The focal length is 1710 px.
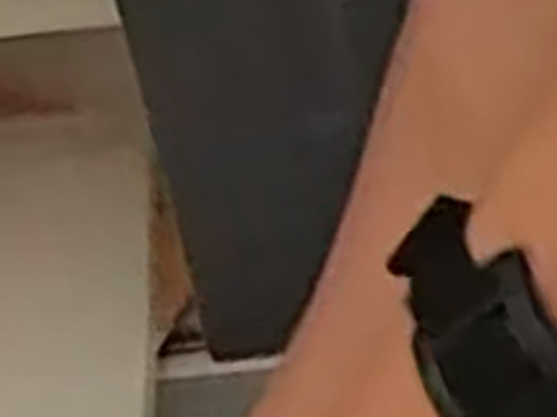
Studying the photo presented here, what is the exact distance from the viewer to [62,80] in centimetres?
80.6

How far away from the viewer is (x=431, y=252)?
0.374 metres

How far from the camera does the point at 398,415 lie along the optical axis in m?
0.381

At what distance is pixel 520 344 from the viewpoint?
1.135 feet

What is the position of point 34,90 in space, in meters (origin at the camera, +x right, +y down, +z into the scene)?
(-0.114, -0.055, 0.815)

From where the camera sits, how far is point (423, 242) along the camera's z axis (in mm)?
376

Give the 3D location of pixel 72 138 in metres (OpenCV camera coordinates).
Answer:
(-0.094, -0.032, 0.795)

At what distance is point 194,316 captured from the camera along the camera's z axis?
725mm

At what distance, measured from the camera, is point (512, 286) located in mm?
352

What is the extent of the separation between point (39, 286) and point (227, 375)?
0.090m

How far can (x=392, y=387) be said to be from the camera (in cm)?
38.3

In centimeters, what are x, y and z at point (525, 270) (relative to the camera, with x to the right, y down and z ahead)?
(5.1, 1.3, 35.0)

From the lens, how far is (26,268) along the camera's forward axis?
2.479 feet
